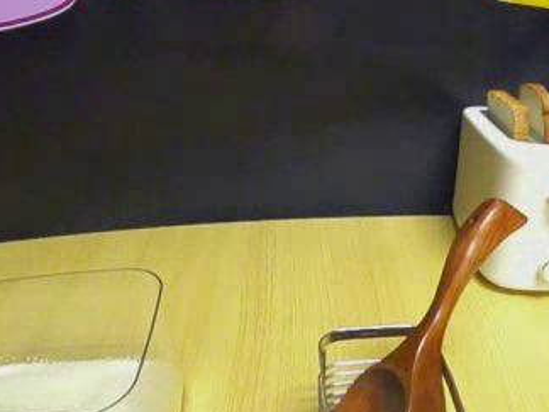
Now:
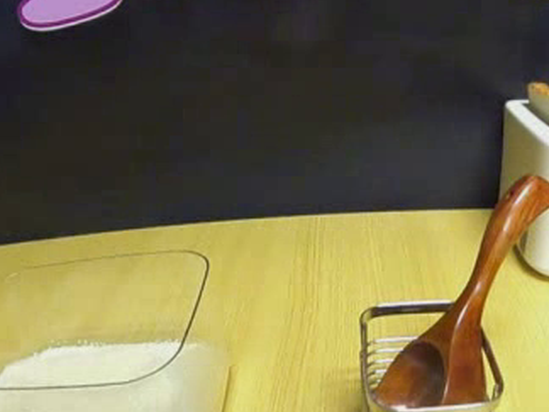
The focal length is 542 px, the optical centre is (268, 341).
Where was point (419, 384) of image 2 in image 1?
[377, 409]
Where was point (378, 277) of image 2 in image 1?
[332, 289]
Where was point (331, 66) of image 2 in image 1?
[287, 71]
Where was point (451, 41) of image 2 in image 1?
[412, 48]
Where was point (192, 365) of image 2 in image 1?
[145, 388]
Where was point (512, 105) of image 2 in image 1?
[470, 113]
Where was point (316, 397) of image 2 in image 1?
out of view
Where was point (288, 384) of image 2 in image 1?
[242, 401]
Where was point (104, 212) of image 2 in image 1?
[50, 217]
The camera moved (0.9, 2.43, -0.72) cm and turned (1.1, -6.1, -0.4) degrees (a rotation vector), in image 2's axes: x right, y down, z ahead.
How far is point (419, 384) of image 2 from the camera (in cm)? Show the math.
In image 1: (377, 409)
Lens distortion: too large to triangulate
Depth by eye ≈ 33.1 cm
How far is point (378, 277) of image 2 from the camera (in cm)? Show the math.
In image 1: (332, 289)
Lens distortion: too large to triangulate
Depth by eye ≈ 56.2 cm
